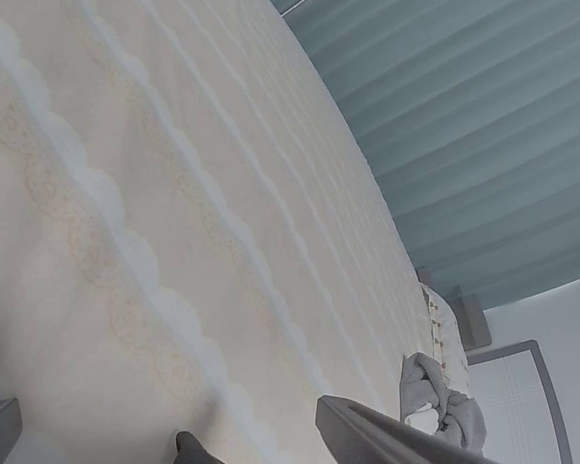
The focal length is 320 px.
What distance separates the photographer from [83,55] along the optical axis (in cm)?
12.7

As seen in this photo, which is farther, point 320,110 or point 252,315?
point 320,110

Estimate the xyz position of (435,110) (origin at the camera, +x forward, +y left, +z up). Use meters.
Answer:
(1.333, -0.616, 0.483)

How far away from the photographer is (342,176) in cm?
58.4

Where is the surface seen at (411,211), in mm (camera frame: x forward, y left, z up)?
(1550, -564, 93)

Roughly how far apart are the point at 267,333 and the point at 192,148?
0.381ft

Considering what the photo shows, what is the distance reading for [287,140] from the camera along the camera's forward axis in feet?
1.178

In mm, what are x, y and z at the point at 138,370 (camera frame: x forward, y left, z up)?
(99, 50, -49)

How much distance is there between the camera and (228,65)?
0.975ft

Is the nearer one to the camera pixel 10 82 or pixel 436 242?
pixel 10 82

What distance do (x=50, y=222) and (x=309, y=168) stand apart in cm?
33.4

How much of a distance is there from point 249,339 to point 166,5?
276 millimetres

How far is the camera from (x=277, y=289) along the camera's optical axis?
0.213m

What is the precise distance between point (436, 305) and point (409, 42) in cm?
100.6

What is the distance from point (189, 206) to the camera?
0.159 metres

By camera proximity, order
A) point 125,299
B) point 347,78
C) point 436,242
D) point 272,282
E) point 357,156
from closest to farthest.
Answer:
point 125,299 → point 272,282 → point 357,156 → point 347,78 → point 436,242

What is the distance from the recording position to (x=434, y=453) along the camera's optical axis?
65 millimetres

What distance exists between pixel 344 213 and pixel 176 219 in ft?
1.177

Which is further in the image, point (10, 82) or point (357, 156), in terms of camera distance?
point (357, 156)

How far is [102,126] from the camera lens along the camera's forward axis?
0.122 metres

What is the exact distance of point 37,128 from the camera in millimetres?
91

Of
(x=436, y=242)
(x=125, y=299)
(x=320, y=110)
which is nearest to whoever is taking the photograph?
(x=125, y=299)
